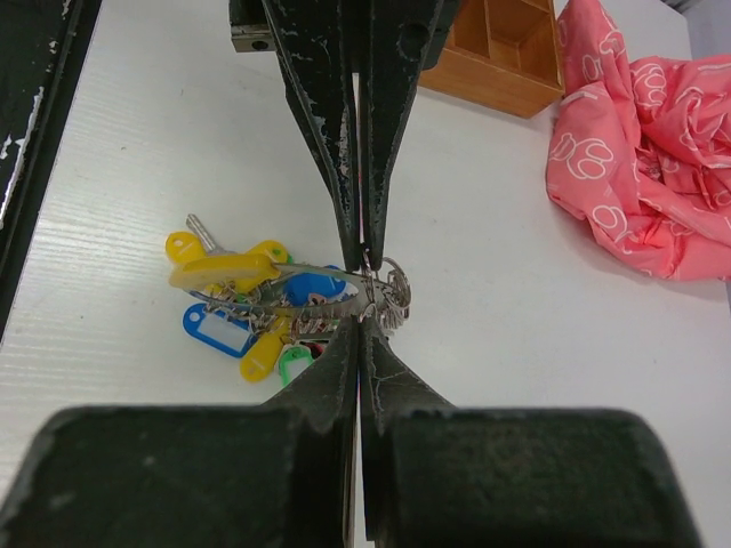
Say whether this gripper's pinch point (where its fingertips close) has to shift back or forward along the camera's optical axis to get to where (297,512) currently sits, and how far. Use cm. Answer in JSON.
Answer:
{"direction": "back", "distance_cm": 11.1}

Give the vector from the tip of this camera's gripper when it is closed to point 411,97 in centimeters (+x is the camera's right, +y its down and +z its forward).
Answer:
(1.5, -6.7, -2.4)

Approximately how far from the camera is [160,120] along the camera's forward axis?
29.3 centimetres

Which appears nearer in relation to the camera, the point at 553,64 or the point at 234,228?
the point at 234,228

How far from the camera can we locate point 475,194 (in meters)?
0.398

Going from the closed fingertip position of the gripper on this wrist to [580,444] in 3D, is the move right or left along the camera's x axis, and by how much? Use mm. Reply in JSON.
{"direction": "right", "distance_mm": 18}

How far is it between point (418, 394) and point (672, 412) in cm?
48.8

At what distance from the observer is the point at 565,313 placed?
41.5cm

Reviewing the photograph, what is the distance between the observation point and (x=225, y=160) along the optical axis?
1.004 ft

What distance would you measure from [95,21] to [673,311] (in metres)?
0.590

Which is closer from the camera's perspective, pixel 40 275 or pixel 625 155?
pixel 40 275

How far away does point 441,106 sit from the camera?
1.322ft

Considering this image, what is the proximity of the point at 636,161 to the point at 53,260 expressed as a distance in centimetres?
49.9

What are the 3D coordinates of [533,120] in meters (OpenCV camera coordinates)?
(0.173, -0.159, 0.454)

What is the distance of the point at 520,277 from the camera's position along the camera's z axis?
399 mm

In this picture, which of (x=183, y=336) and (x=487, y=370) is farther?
(x=487, y=370)

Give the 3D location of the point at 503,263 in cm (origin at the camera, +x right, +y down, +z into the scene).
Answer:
(12.2, -1.1, 39.5)

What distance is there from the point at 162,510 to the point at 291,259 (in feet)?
0.929

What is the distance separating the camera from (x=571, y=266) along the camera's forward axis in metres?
0.432

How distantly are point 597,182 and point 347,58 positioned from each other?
0.357 m

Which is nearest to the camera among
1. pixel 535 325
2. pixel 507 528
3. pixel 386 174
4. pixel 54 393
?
pixel 507 528

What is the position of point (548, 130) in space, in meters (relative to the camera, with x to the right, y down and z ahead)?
(0.191, -0.151, 0.461)

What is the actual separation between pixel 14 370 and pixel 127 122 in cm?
16.0

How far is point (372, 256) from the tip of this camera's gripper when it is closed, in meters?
0.025

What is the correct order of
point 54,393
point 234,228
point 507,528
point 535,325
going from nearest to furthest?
point 507,528 < point 54,393 < point 234,228 < point 535,325

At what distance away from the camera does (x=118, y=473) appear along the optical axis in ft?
0.102

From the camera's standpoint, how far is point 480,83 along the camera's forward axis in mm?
394
